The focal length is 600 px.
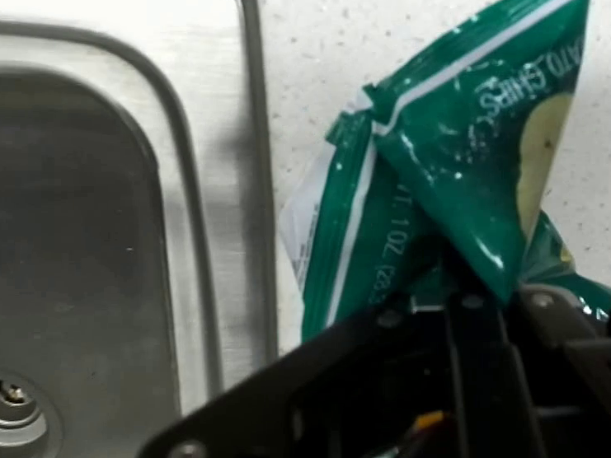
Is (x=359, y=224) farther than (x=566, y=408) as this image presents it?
Yes

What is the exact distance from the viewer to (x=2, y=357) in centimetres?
46.3

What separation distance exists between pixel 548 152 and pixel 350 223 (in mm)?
44

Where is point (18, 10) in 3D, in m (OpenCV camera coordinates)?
(-0.111, -0.086, 0.244)

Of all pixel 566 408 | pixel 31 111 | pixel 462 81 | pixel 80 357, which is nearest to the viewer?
pixel 566 408

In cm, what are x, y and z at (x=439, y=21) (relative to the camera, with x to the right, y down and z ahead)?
(5.7, -8.8, 24.8)

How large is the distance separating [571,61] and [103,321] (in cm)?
40.1

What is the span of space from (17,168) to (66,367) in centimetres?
15.3

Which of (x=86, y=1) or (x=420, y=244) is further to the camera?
(x=86, y=1)

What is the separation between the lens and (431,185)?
0.118 m

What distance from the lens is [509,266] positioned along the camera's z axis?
120mm

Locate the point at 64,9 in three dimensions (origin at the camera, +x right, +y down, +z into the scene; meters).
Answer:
(-0.094, -0.087, 0.244)

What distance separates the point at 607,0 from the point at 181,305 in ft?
0.787

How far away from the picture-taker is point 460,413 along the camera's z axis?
8.5cm

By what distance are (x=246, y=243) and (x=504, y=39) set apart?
19.0 cm

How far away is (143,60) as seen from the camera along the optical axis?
253mm

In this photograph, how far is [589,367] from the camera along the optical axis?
92 millimetres

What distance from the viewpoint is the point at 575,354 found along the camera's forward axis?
96 millimetres

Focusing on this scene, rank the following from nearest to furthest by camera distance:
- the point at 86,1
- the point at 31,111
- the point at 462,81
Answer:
the point at 462,81 < the point at 86,1 < the point at 31,111

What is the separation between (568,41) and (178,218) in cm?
20.7

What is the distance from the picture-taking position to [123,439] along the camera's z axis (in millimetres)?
485

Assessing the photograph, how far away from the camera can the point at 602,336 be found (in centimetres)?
11.2

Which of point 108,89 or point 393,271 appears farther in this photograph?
point 108,89
